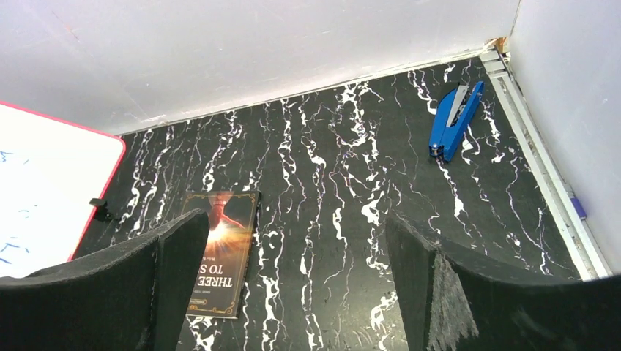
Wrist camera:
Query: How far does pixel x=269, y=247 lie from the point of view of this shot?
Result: 50.4 centimeters.
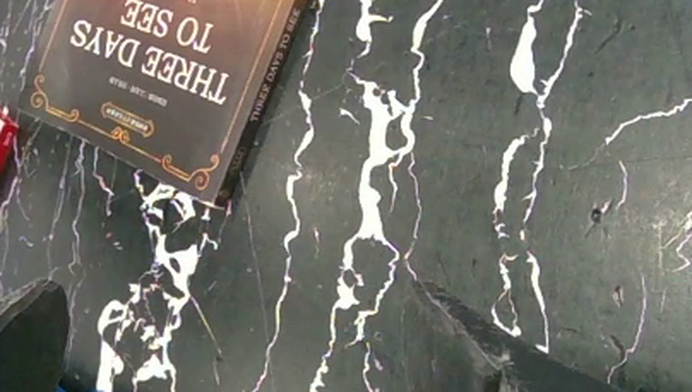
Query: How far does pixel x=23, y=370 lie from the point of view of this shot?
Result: 12.0 centimeters.
